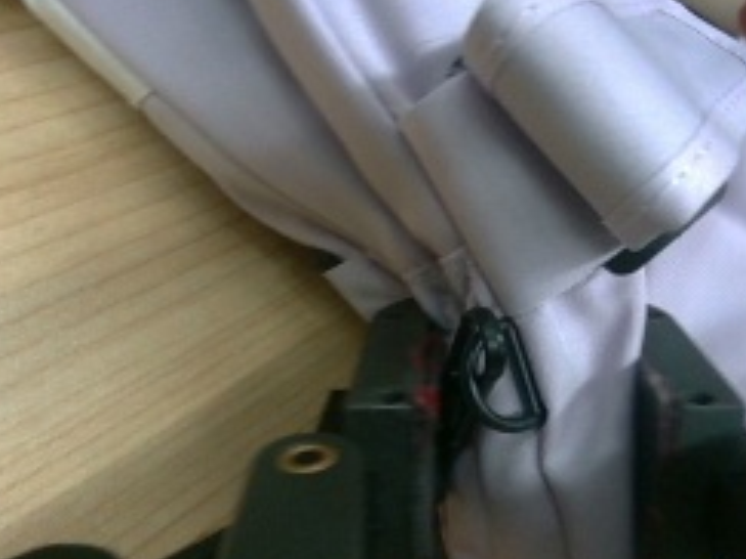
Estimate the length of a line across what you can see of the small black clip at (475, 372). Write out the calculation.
Real span: about 1.4 cm
Endpoints: (460, 325), (493, 428)
Span in the image = sqrt((493 - 460)^2 + (428 - 325)^2) = 108 px
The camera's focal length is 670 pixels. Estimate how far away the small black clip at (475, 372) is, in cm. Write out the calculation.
Depth = focal length * real span / span in the image = 670 * 1.4 / 108 = 8.7 cm
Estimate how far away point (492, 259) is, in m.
0.083
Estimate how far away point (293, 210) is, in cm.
10.0
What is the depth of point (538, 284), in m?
0.083
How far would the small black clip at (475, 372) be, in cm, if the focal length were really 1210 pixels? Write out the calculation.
Depth = focal length * real span / span in the image = 1210 * 1.4 / 108 = 15.7 cm
